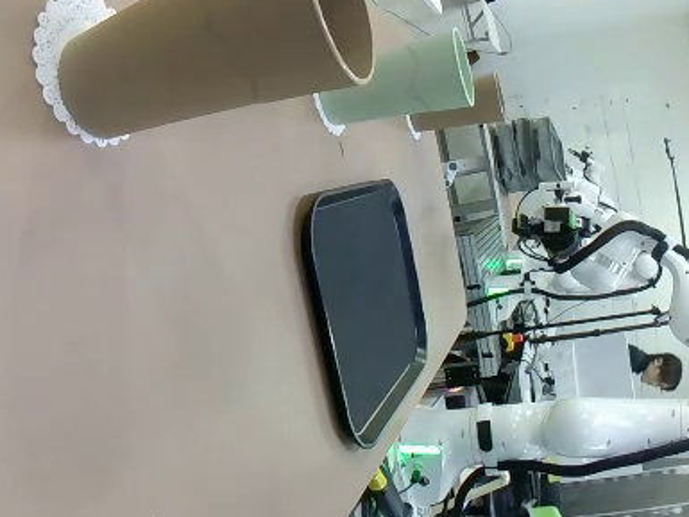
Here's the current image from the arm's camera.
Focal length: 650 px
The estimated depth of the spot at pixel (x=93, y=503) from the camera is 30.4 centimetres.
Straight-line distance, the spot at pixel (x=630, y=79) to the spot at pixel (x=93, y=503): 425.5 centimetres.
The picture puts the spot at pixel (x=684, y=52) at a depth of 368.8 centimetres.
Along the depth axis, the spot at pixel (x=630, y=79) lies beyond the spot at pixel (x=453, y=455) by 268.7 centimetres.
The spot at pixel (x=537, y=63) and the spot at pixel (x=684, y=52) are 99.5 centimetres apart.
